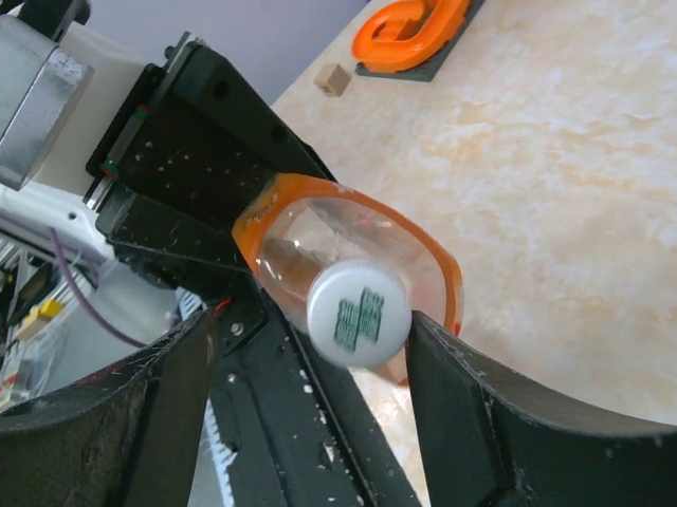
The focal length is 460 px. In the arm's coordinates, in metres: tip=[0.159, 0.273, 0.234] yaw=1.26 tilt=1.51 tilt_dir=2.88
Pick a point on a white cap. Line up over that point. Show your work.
White cap: pixel (358, 327)
Going straight down, the gripper lands at: (512, 451)
Error right in the image: about 0.021 m (measured in the arm's xy plane; from this camera angle, the point appears left of the landing spot)
Error up in the image: about -0.011 m (measured in the arm's xy plane; from this camera angle, the point appears above the landing spot)
Image right, in the arm's axes = (cos(yaw), sin(yaw)) = (cos(1.26), sin(1.26)) = (0.306, 0.952)
Image up, in the arm's axes = (-sin(yaw), cos(yaw)) = (-0.952, 0.306)
Move = error right * image right + error up * image up = 0.021 * (0.306, 0.952) + (-0.011) * (-0.952, 0.306) = (0.017, 0.017) m
New position = tip + move = (0.159, 0.273) + (0.017, 0.017) = (0.176, 0.290) m
Distance to move = sqrt(0.017^2 + 0.017^2) = 0.024 m
Already lined up (within 0.02 m)? 0.024 >= 0.02, so no
